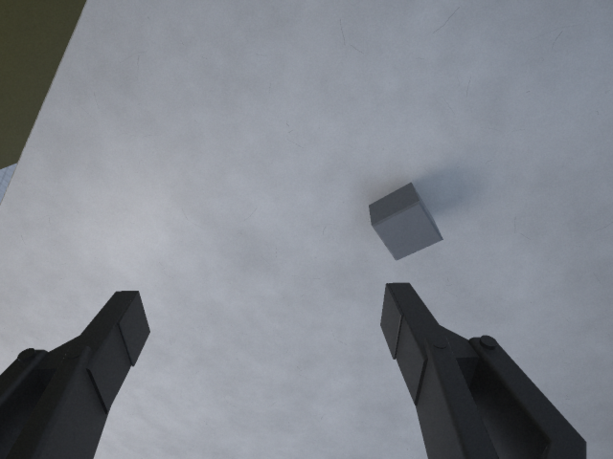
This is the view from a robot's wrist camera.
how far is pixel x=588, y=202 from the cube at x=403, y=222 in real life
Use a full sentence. A straight line from the cube at x=403, y=222 to pixel x=588, y=202 would be 12.8 cm long.
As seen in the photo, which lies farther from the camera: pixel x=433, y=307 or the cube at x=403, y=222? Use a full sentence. Comparing the cube at x=403, y=222 and pixel x=433, y=307, the more distant object is pixel x=433, y=307.
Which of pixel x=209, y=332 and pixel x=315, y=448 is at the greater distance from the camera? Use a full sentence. Of pixel x=209, y=332 and pixel x=315, y=448, the one sitting further away is pixel x=315, y=448.
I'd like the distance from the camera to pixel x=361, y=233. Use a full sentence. The z-distance from the camera to pixel x=361, y=233 is 26.9 cm.
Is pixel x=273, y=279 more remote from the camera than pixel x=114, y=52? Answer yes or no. yes
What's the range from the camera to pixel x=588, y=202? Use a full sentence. From the lens, pixel x=588, y=202 is about 24.1 cm away.
